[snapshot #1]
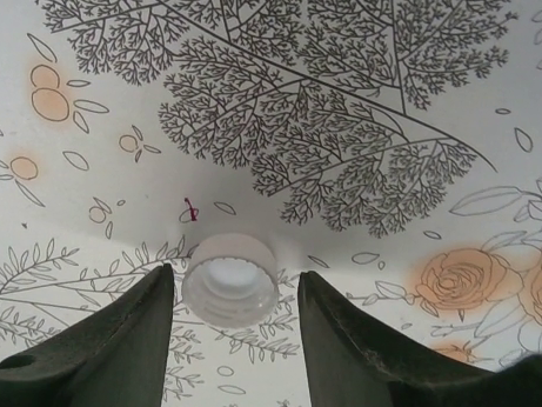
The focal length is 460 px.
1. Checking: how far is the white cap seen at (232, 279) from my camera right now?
Roughly 5.9 in.
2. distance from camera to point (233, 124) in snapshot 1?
About 5.3 in from the camera.
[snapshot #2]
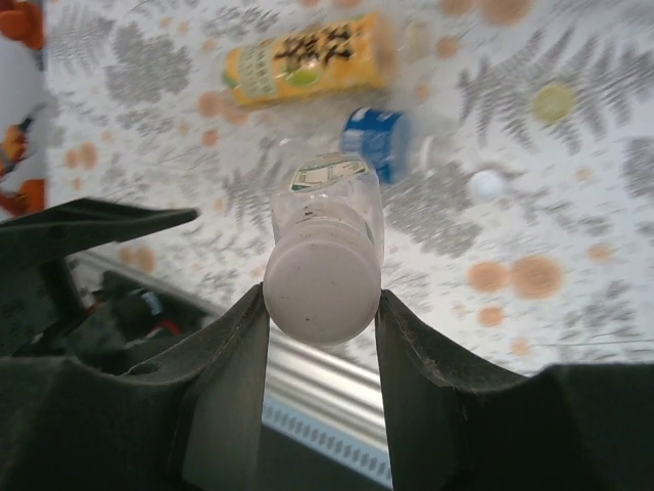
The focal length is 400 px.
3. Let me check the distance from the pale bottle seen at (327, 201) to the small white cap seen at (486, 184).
Around 9.3 in, point to point.
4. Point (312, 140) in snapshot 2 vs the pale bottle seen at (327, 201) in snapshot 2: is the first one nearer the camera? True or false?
false
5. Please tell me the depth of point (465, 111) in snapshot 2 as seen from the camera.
Roughly 14.2 in.
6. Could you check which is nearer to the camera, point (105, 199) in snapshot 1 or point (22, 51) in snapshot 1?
Point (22, 51) in snapshot 1 sits closer.
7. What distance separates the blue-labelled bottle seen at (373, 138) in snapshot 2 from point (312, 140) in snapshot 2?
The distance is about 4.3 in.
